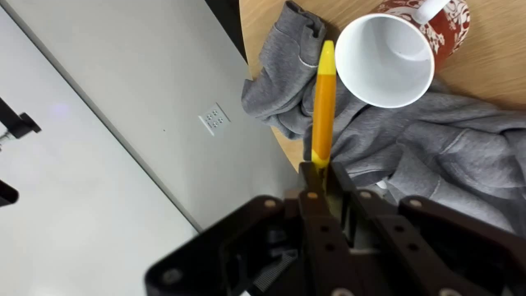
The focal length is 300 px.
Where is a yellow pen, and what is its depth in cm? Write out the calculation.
Location: (326, 79)
Opposite edges: (313, 110), (334, 112)
Span in pixels = √((334 − 313)² + (112 − 110)²) = 21 px
Physical span ≈ 1.1 cm
Depth = focal length × physical span ÷ span in pixels = 300 × 1.1 ÷ 21 = 15.7 cm
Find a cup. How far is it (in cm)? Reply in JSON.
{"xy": [397, 43], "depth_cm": 33.4}
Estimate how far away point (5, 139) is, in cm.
53.0
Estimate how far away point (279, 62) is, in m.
0.459
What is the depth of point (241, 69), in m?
1.585
